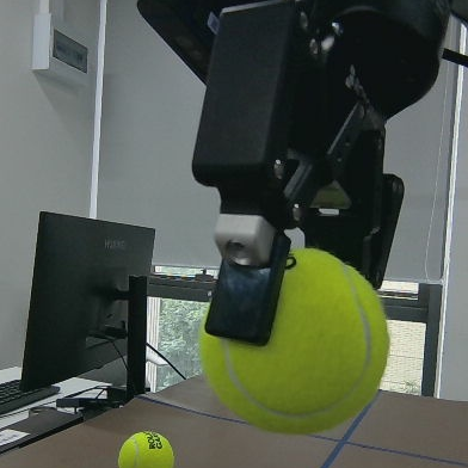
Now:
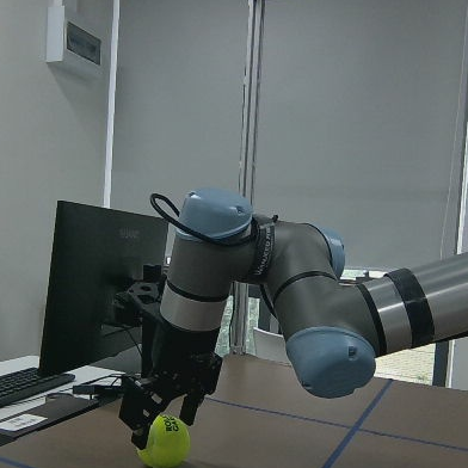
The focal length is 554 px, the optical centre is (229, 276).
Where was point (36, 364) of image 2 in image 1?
[19, 377]
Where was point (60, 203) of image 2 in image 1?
[42, 214]
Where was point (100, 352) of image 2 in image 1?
[86, 364]
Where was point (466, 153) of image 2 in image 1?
[452, 161]
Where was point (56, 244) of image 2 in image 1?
[39, 255]
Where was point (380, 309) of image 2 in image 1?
moved
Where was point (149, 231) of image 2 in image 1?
[135, 240]
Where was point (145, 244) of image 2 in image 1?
[130, 254]
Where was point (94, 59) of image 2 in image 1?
[81, 67]
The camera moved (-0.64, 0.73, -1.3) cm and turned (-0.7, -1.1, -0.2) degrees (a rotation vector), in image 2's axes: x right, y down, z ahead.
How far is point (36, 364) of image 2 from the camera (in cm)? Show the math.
Match in image 1: (19, 377)
Lens distortion: small
Without the rotation = (19, 377) rotated by (0.7, 1.1, 0.2) degrees = (31, 369)
Disparity in x = 31 - 36 = -5 px, too small to triangulate
Depth by eye ≈ 161.5 cm
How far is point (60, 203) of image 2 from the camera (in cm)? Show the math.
Match in image 1: (42, 214)
Lens distortion: small
Without the rotation = (42, 214) rotated by (0.7, 1.1, 0.2) degrees = (54, 207)
Disparity in x = 54 - 60 = -6 px, too small to triangulate
Depth by eye ≈ 98.4 cm
